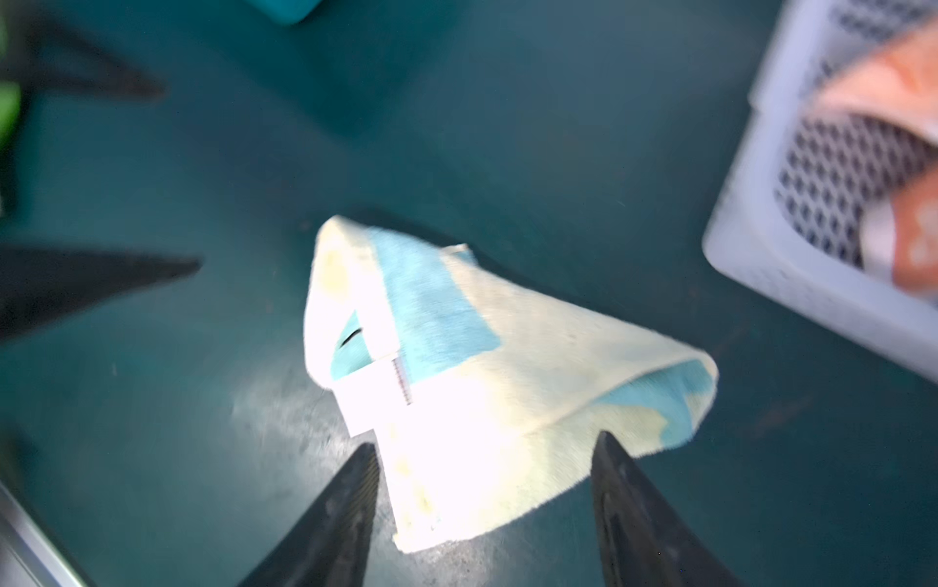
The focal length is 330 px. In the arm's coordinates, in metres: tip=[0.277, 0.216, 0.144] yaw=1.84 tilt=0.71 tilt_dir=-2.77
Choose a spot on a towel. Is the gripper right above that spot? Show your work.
Towel: at (486, 377)
Going straight down, the gripper lands at: (480, 412)
Error right in the picture ≈ 0.004 m
Error up in the picture ≈ 0.017 m
Picture right, in the arm's axes = (cos(yaw), sin(yaw)) = (cos(1.84), sin(1.84)) = (-0.266, 0.964)
Picture up, in the arm's axes = (-sin(yaw), cos(yaw)) = (-0.964, -0.266)
Move = error right × picture right + error up × picture up = 0.004 × (-0.266, 0.964) + 0.017 × (-0.964, -0.266) = (-0.017, -0.001) m
Goal = tip + move = (0.277, 0.216) + (-0.017, -0.001) = (0.260, 0.215) m
Distance to move = √((-0.017)² + (-0.001)²) = 0.017 m
Lined up (within 0.02 m)? 0.017 < 0.02, so yes
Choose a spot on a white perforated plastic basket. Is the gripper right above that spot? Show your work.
White perforated plastic basket: at (812, 168)
Going straight down, the gripper lands at: (480, 412)
Error right in the picture ≈ 0.233 m
Error up in the picture ≈ 0.145 m
Picture right, in the arm's axes = (cos(yaw), sin(yaw)) = (cos(1.84), sin(1.84)) = (-0.266, 0.964)
Picture up, in the arm's axes = (-sin(yaw), cos(yaw)) = (-0.964, -0.266)
Move = error right × picture right + error up × picture up = 0.233 × (-0.266, 0.964) + 0.145 × (-0.964, -0.266) = (-0.202, 0.186) m
Goal = tip + move = (0.277, 0.216) + (-0.202, 0.186) = (0.075, 0.402) m
Distance to move = √((-0.202)² + 0.186²) = 0.275 m
Lined up (within 0.02 m)? 0.275 ≥ 0.02, so no
